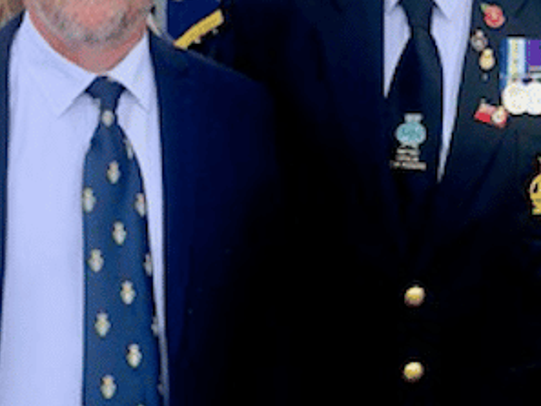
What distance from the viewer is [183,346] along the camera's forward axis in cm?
180

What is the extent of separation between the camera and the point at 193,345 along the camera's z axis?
1.81m

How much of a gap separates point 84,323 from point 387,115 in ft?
2.02

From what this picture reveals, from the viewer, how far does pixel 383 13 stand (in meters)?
1.94

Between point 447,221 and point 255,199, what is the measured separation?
0.33 metres

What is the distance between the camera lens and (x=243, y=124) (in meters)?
1.89

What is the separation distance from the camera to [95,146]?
1.74 m

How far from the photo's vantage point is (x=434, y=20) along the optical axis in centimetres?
196

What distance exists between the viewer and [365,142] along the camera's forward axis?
6.17ft

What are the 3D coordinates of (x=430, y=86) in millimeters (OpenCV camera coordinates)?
(274, -200, 1889)

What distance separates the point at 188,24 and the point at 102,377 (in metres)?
3.95

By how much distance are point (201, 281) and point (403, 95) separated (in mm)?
470

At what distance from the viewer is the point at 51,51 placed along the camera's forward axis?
181 cm

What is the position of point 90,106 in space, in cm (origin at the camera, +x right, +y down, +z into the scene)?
(-29, -15, 179)

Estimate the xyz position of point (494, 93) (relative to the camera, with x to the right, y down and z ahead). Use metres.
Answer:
(0.39, -0.19, 1.89)

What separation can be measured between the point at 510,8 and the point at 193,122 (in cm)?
59

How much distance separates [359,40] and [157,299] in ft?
1.84

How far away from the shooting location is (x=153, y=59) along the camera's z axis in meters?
1.88
